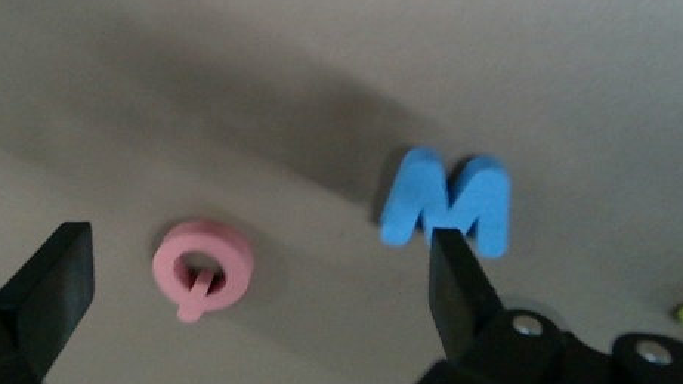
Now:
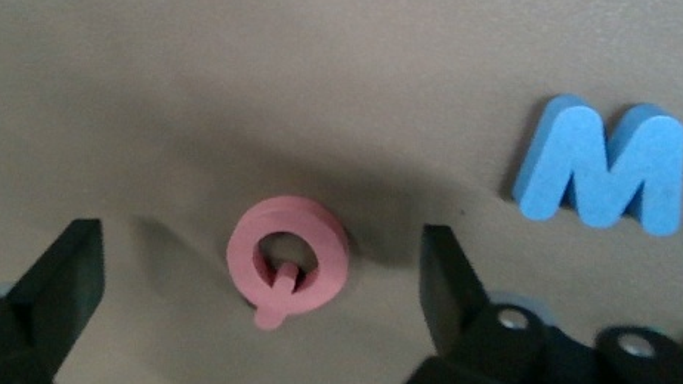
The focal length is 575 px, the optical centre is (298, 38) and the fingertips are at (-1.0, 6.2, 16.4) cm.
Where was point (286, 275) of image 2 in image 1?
[202, 282]
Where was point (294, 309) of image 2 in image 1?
[209, 307]
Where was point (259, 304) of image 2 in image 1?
[180, 303]
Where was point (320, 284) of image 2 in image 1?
[227, 289]
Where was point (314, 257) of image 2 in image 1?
[222, 270]
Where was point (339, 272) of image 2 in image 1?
[243, 281]
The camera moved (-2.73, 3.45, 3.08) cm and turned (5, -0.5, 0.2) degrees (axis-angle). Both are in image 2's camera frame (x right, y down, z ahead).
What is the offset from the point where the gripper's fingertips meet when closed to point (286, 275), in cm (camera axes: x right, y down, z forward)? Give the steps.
Same point in image 1: (202, 282)
Lens distortion: small
Without the rotation = (202, 282) rotated by (-5, 0.5, -0.2) degrees = (204, 344)
Parallax in x = 204 - 286 = -82 px
Pixels from centre = 204 - 298 = -94 px
Depth = (focal length * move right - pixels from centre * move ahead) / parallax = (575 * (-2.73) - (-94) * 3.08) / (-82) = (-1569.75 - (-289.52)) / (-82) = -1280.23 / (-82) = 15.6 cm
Right of the camera = (x - centre x) * depth / focal length = (286 - 298) * 15.6 / 575 = -0.3 cm
Down from the camera = (y - centre y) * depth / focal length = (275 - 38) * 15.6 / 575 = 6.4 cm
From the fingertips = (right, down, depth) - fingertips = (-0.3, 6.4, 15.6) - (-1.0, 6.2, 16.4) = (0.7, 0.2, -0.8) cm
Between the fingers? yes
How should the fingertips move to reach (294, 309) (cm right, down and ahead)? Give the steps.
Same point in image 1: (209, 307)
Lens distortion: small
Without the rotation = (209, 307) rotated by (-5, 0.5, -0.2) degrees = (211, 371)
Parallax in x = 211 - 294 = -83 px
Pixels from centre = 211 - 298 = -87 px
Depth = (focal length * move right - pixels from centre * move ahead) / parallax = (575 * (-2.73) - (-87) * 3.08) / (-83) = (-1569.75 - (-267.96)) / (-83) = -1301.79 / (-83) = 15.7 cm
Right of the camera = (x - centre x) * depth / focal length = (294 - 298) * 15.7 / 575 = -0.1 cm
Down from the camera = (y - centre y) * depth / focal length = (309 - 38) * 15.7 / 575 = 7.4 cm
From the fingertips = (right, down, depth) - fingertips = (-0.1, 7.4, 15.7) - (-1.0, 6.2, 16.4) = (0.9, 1.2, -0.7) cm
Between the fingers? maybe
